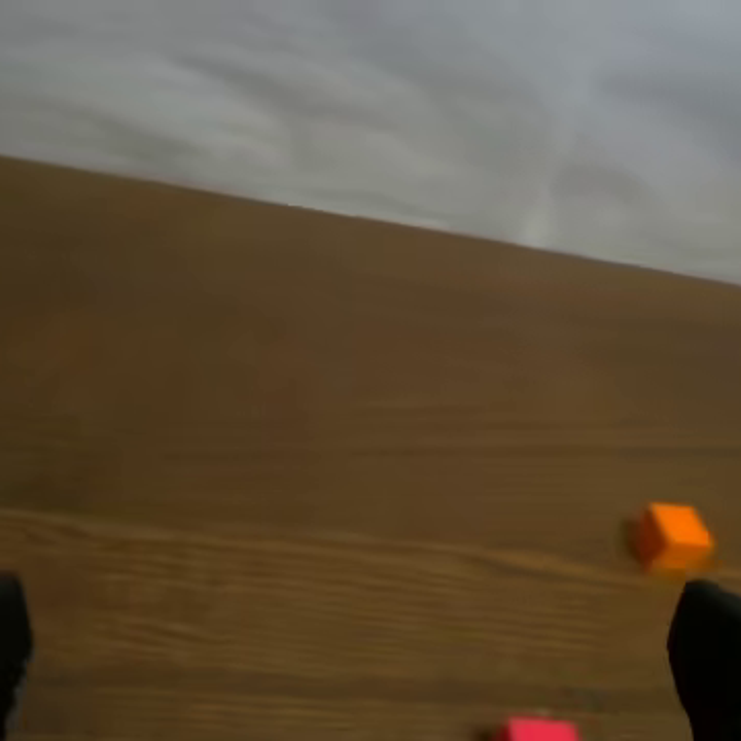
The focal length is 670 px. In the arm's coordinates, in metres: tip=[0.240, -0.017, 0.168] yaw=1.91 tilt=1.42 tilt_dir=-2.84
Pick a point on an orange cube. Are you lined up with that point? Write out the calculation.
Orange cube: at (674, 542)
Spot straight below the gripper: below the picture
Offset right in the picture ≈ 0.198 m
Offset up in the picture ≈ 0.182 m
Picture right, in the arm's axes = (cos(yaw), sin(yaw)) = (cos(1.91), sin(1.91)) = (-0.333, 0.943)
Picture up, in the arm's axes = (-sin(yaw), cos(yaw)) = (-0.943, -0.333)
Move = offset right * picture right + offset up * picture up = 0.198 * (-0.333, 0.943) + 0.182 * (-0.943, -0.333) = (-0.238, 0.126) m
New position = tip + move = (0.240, -0.017) + (-0.238, 0.126) = (0.002, 0.109) m
Distance to move = sqrt((-0.238)^2 + 0.126^2) = 0.269 m
Lined up (within 0.02 m)? 0.269 >= 0.02, so no
